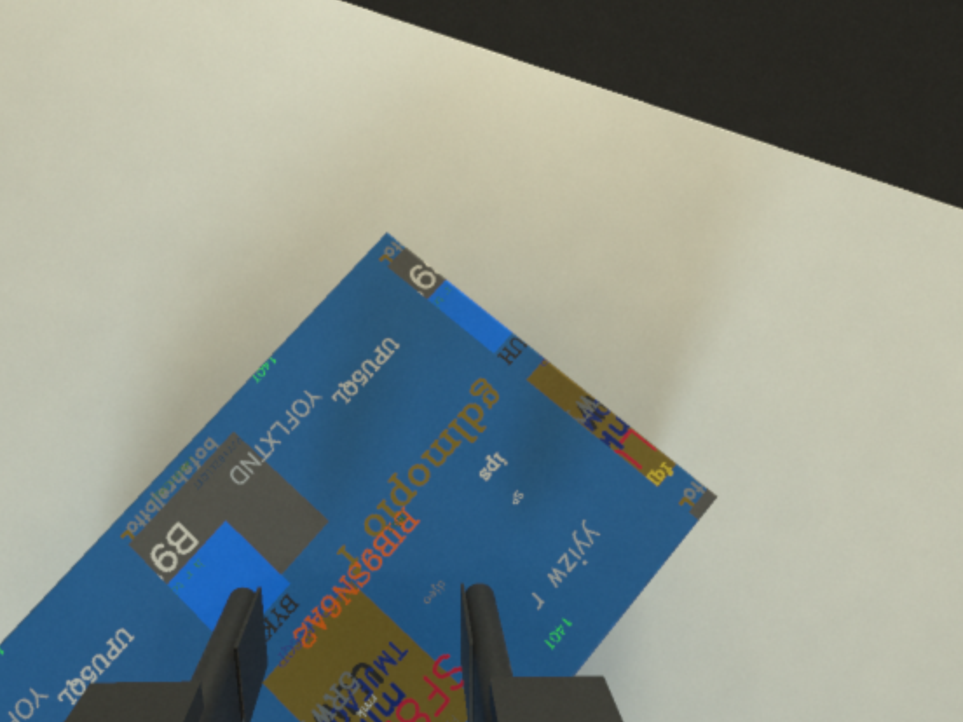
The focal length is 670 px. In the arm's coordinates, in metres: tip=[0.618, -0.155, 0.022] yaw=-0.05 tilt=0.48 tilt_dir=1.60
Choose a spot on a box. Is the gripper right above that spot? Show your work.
Box: at (351, 539)
Spot straight below the gripper: (372, 613)
Offset right in the image ≈ -0.005 m
Offset up in the image ≈ 0.016 m
Image right, in the arm's axes = (cos(yaw), sin(yaw)) = (cos(-0.05), sin(-0.05)) = (0.999, -0.050)
Image up, in the arm's axes = (-sin(yaw), cos(yaw)) = (0.050, 0.999)
Move = offset right × image right + offset up × image up = -0.005 × (0.999, -0.050) + 0.016 × (0.050, 0.999) = (-0.004, 0.016) m
Goal = tip + move = (0.618, -0.155) + (-0.004, 0.016) = (0.614, -0.139) m
Length of the move = √((-0.004)² + 0.016²) = 0.016 m
Lined up (within 0.02 m)? 0.016 < 0.02, so yes
